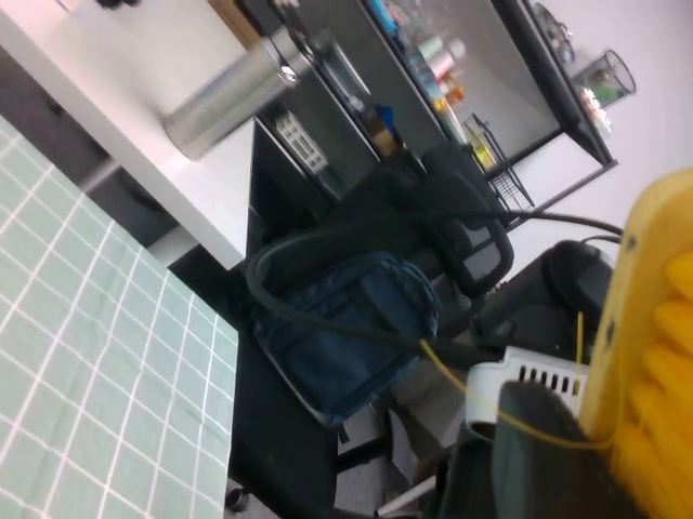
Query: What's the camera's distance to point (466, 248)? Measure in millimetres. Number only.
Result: 1232
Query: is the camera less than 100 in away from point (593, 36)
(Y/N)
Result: Y
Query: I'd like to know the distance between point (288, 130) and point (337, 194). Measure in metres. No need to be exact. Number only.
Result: 0.18
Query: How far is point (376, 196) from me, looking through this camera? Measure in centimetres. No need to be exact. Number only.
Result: 124
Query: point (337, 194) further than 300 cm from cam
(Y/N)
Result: N
